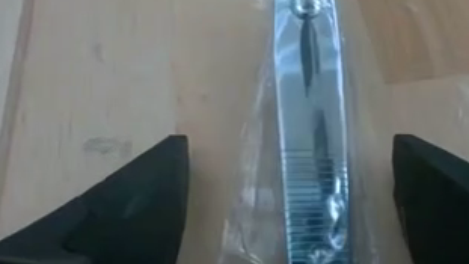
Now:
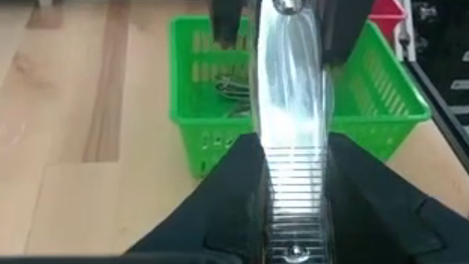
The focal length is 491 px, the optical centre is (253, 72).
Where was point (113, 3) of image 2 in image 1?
out of view
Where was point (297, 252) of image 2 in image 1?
moved
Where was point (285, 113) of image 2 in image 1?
moved
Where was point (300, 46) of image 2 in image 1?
moved
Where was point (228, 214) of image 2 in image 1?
on the gripper
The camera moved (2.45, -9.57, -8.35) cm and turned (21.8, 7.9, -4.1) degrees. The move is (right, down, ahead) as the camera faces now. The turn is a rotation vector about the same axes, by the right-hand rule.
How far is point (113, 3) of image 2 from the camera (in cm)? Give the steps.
Same point in image 1: out of view, so can't triangulate
Depth ~ 46.9 cm
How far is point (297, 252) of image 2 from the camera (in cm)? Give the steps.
Same point in image 1: it moved, so can't triangulate
Depth ~ 9.0 cm
